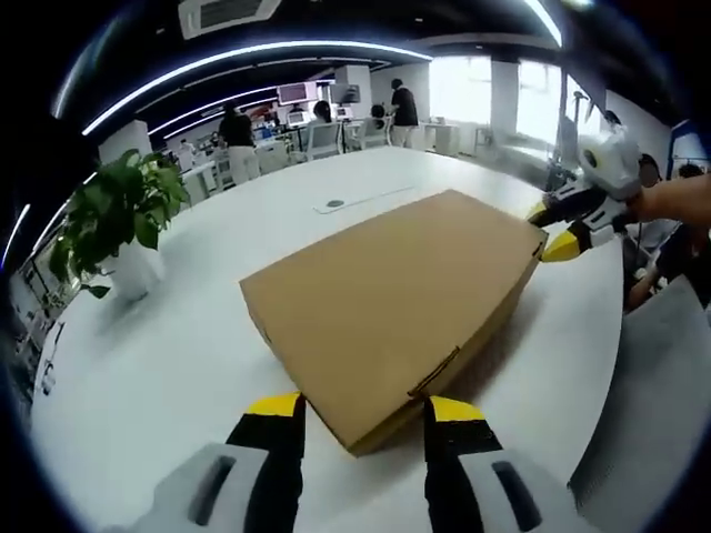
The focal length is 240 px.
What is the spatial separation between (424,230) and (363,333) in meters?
0.12

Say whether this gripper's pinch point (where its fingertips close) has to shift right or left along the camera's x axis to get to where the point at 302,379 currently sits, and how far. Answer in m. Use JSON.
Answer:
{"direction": "left", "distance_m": 0.030}

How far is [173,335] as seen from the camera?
0.25m

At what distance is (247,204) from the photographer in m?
0.59

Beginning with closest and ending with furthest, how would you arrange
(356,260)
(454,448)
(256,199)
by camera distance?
(454,448) < (356,260) < (256,199)

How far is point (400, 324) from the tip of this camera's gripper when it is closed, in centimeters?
3.7

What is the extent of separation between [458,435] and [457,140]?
4945 millimetres

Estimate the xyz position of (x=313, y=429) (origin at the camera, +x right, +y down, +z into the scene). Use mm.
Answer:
(-46, 122, 173)

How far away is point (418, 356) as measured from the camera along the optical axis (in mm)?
115

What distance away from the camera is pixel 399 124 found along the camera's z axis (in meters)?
2.74

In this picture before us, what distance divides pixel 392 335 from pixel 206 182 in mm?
3418

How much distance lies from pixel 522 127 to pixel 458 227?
4.44 metres

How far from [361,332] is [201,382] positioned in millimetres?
216

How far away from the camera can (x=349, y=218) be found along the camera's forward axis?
44.6 centimetres

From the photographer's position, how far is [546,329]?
0.734ft

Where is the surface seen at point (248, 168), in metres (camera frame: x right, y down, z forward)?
(-1.345, -1.365, 2.152)

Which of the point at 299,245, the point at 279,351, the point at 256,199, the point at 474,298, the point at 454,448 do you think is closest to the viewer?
the point at 454,448

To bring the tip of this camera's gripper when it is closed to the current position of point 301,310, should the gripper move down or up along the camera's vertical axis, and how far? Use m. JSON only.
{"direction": "up", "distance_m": 0.037}

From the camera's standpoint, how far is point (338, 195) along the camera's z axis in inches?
21.50

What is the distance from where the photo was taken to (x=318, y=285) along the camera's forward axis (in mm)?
154

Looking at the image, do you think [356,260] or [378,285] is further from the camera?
[356,260]

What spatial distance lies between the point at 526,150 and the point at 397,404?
261.5cm

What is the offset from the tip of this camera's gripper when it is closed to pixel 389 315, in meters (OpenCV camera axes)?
(0.016, -0.035, 0.011)

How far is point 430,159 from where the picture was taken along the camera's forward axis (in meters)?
0.84

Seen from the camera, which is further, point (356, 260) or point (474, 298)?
point (356, 260)

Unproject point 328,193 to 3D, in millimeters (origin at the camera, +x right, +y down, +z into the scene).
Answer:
(-100, -245, 565)
